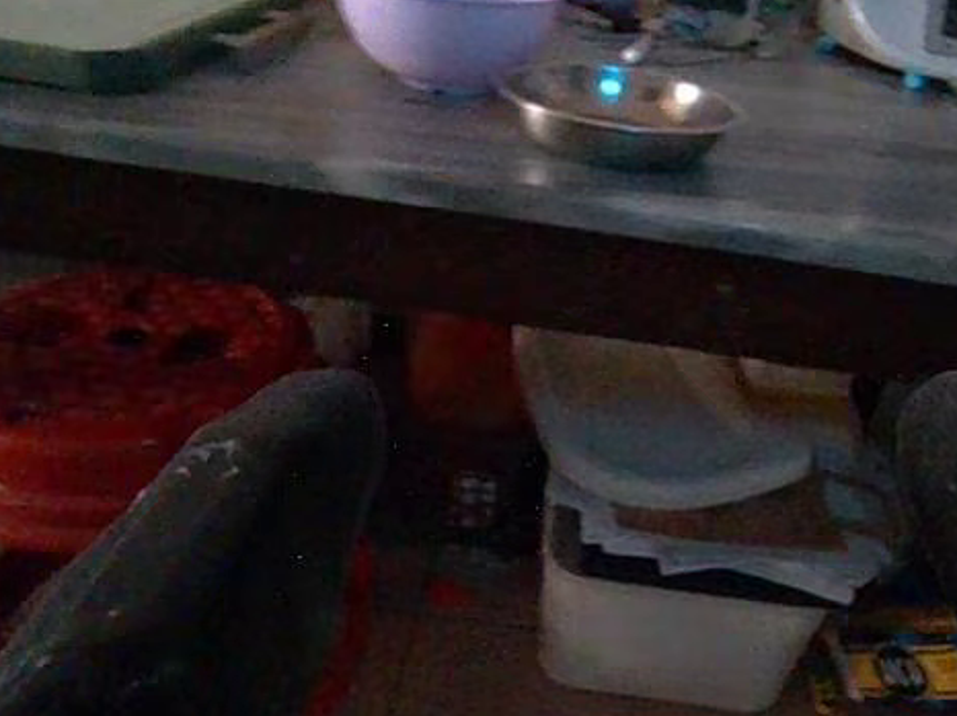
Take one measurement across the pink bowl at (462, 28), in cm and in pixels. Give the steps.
True size ≈ 12.8 cm
Endpoints: (340, 11), (545, 40)
Size in pixels = √((545 - 340)² + (40 - 11)²) = 207 px
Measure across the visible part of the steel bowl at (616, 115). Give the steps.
True size ≈ 11.7 cm
Endpoints: (510, 100), (723, 132)
Size in pixels = √((723 - 510)² + (132 - 100)²) = 215 px
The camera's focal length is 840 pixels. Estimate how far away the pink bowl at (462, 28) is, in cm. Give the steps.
Depth = focal length · true size / size in pixels = 840 · 12.8 / 207 = 51.9 cm
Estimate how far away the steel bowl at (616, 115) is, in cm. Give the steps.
Depth = focal length · true size / size in pixels = 840 · 11.7 / 215 = 45.7 cm
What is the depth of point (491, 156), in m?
0.439
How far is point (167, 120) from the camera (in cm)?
42.6
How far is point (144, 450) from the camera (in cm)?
61.6
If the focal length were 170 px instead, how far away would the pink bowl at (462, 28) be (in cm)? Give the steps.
Depth = focal length · true size / size in pixels = 170 · 12.8 / 207 = 10.5 cm
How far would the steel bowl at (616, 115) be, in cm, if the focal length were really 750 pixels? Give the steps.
Depth = focal length · true size / size in pixels = 750 · 11.7 / 215 = 40.8 cm
